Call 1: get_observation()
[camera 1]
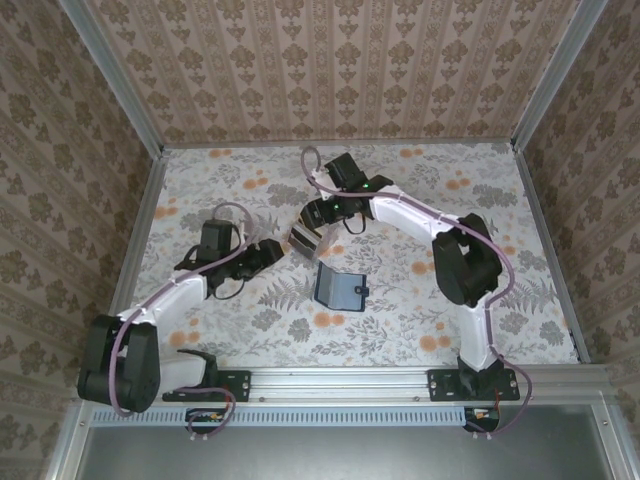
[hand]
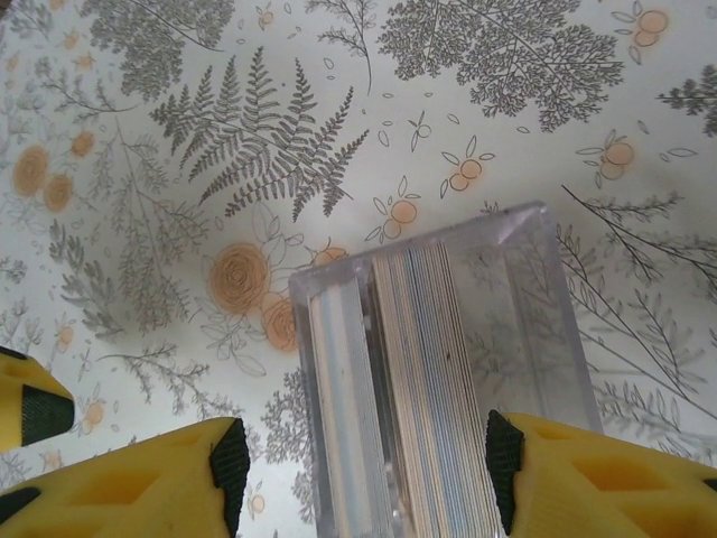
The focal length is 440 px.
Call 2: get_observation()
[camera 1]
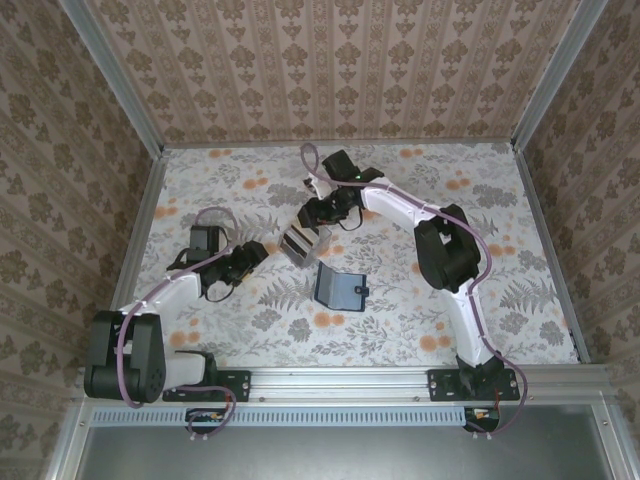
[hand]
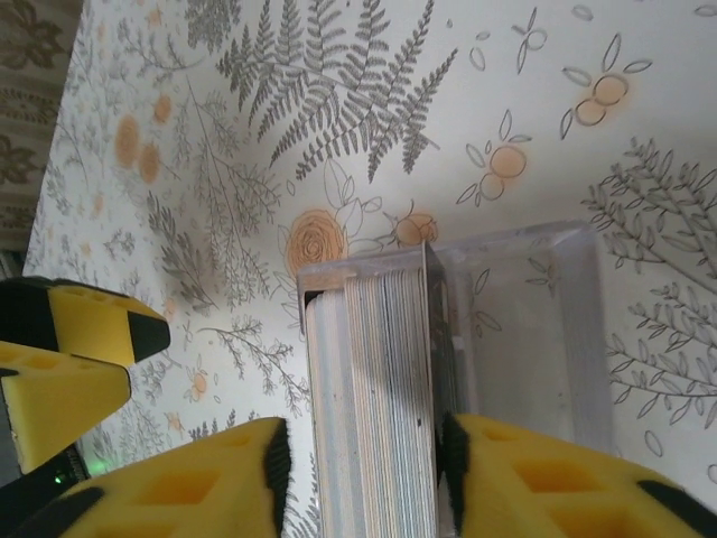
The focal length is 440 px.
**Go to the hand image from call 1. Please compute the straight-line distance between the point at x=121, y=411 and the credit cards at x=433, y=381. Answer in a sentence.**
The straight-line distance between the point at x=121, y=411 and the credit cards at x=433, y=381 is 21.7 centimetres.

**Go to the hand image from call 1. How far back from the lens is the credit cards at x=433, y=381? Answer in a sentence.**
The distance between the lens and the credit cards at x=433, y=381 is 12.9 centimetres.

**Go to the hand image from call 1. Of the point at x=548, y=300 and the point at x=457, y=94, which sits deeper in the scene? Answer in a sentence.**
Of the point at x=548, y=300 and the point at x=457, y=94, the more distant from the viewpoint is the point at x=457, y=94.

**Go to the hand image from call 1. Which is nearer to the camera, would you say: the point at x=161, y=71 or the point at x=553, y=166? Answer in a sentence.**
Between the point at x=161, y=71 and the point at x=553, y=166, the lens is nearest to the point at x=553, y=166.

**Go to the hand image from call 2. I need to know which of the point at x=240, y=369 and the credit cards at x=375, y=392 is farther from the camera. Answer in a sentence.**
Of the two, the point at x=240, y=369 and the credit cards at x=375, y=392, the farther is the point at x=240, y=369.

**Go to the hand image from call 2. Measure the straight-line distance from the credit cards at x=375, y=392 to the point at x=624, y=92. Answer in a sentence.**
The estimated distance from the point at x=624, y=92 to the credit cards at x=375, y=392 is 11.8 centimetres.

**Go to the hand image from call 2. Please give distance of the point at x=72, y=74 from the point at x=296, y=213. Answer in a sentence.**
The distance from the point at x=72, y=74 to the point at x=296, y=213 is 32.7 centimetres.

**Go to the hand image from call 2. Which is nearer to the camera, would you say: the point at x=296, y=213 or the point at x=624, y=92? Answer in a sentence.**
Of the point at x=296, y=213 and the point at x=624, y=92, the one in front from the camera's view is the point at x=624, y=92.

